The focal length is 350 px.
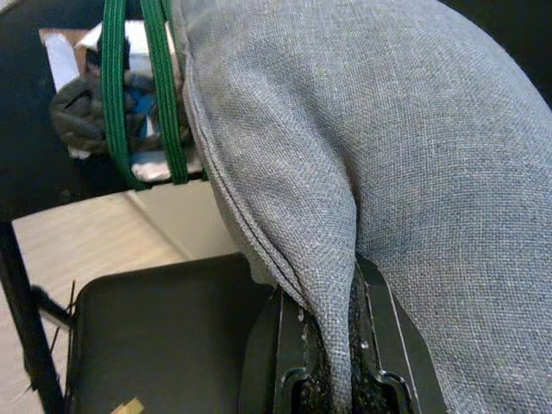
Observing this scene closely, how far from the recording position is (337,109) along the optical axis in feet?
0.352

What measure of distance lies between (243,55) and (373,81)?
1.70 inches

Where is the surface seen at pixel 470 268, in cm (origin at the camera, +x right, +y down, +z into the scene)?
(5.1, 1.7, 9.4)

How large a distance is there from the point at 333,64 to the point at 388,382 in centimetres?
9.1

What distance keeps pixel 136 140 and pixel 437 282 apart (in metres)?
0.180

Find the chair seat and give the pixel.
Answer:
(147, 328)

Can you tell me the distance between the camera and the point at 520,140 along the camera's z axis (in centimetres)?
10.4

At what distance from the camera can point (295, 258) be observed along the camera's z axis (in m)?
0.082

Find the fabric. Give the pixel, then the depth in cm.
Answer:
[379,155], 10.4 cm

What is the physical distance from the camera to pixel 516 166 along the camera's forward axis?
0.331ft

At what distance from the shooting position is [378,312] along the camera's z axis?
7.8 cm

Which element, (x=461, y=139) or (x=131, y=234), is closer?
(x=461, y=139)

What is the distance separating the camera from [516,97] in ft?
0.366

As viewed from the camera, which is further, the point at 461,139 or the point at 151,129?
the point at 151,129

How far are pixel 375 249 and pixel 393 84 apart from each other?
0.167ft

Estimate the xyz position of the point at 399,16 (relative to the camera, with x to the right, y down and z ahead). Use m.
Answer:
(0.041, -0.065, 0.121)

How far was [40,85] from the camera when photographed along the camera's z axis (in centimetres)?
26.7

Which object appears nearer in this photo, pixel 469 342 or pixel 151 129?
pixel 469 342

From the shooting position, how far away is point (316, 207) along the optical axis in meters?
0.093
